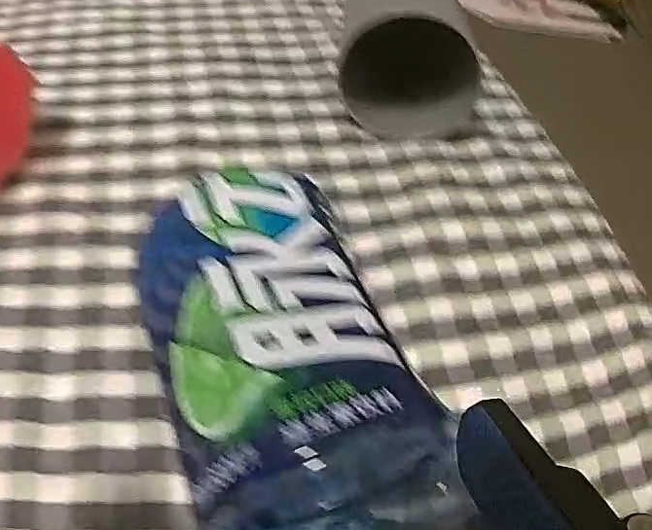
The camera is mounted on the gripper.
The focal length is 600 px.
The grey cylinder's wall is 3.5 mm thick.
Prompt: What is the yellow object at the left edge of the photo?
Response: The object at the left edge is red, not yellow, and too little of it shows to say what it is.

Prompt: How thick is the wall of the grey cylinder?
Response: 3.5 mm

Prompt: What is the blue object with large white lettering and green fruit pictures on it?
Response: A packaged product, possibly a bottle

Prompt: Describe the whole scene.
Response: A blue package with white lettering and green fruit pictures lies on a dark-and-white checked cloth. A grey cylinder with a dark opening is behind it, and part of a red object shows at the left edge. A dark gripper part reaches in from the lower right, and the picture is somewhat blurry.

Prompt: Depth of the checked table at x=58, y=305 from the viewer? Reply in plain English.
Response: 8.1 inches from the camera.

